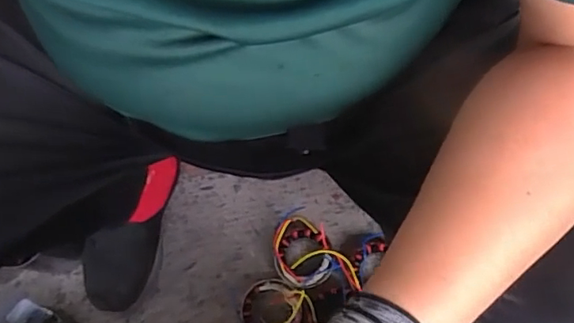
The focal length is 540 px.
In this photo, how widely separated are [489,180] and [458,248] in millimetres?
45

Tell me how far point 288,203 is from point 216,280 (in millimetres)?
163

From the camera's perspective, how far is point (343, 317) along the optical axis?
0.947ft

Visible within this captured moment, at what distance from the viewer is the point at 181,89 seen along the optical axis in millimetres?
369

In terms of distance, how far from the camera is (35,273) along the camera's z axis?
872mm

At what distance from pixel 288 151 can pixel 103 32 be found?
0.168m

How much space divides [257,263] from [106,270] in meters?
0.216

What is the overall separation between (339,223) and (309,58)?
0.512m

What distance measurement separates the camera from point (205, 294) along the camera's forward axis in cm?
82.2

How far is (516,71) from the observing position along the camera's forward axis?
1.104 ft

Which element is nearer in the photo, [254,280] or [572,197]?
[572,197]

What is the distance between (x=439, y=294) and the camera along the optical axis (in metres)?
0.284

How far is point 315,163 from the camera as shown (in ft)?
1.503

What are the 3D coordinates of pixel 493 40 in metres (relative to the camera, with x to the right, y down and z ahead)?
(0.175, -0.101, 0.441)

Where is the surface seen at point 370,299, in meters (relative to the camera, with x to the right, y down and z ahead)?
(0.047, 0.076, 0.291)

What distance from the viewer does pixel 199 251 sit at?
2.787ft

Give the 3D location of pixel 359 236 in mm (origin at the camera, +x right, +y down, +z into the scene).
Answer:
(115, 117, 827)

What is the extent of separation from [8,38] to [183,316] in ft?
1.603

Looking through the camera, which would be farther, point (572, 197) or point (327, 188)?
point (327, 188)

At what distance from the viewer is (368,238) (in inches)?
31.15
